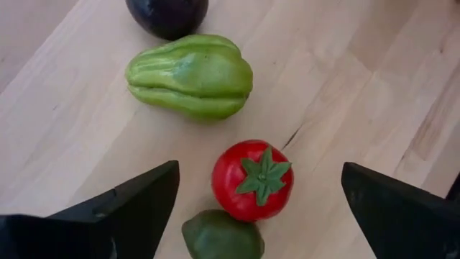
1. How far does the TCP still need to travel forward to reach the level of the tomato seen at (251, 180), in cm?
About 5.4 centimeters
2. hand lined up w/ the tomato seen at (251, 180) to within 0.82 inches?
No
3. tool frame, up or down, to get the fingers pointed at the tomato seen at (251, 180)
Down
